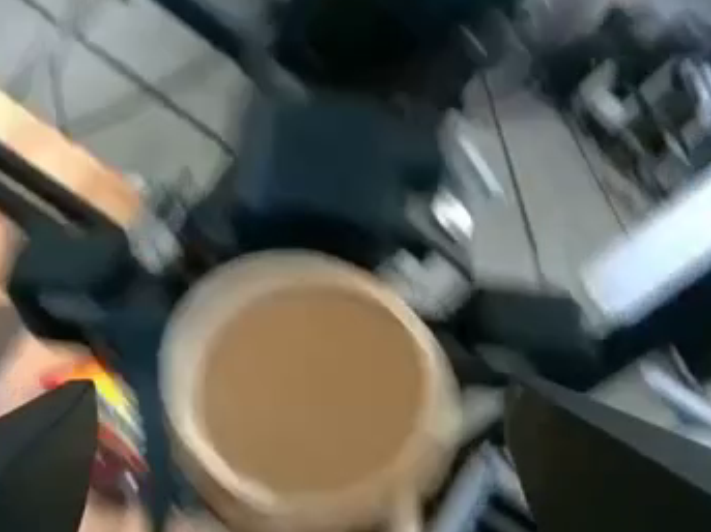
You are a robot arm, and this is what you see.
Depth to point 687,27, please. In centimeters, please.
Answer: 462.0 cm
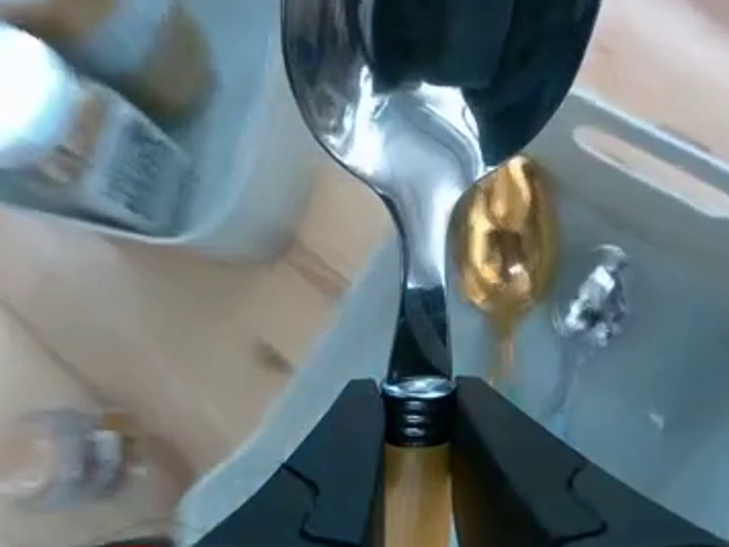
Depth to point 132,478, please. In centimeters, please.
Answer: 29.7 cm
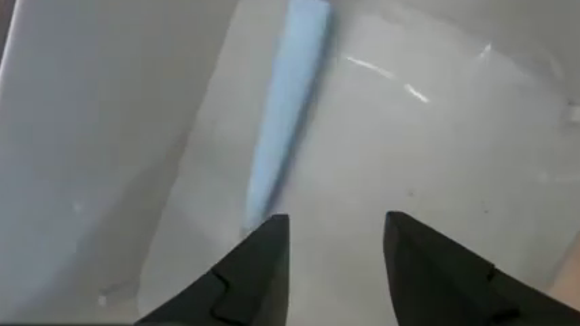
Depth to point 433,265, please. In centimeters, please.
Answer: 7.6 cm
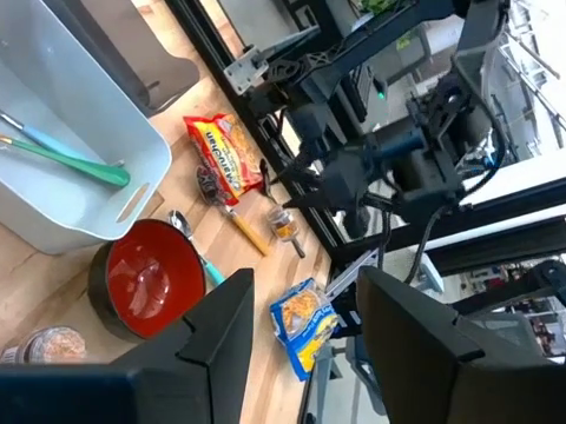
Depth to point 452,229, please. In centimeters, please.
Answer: 72.2 cm
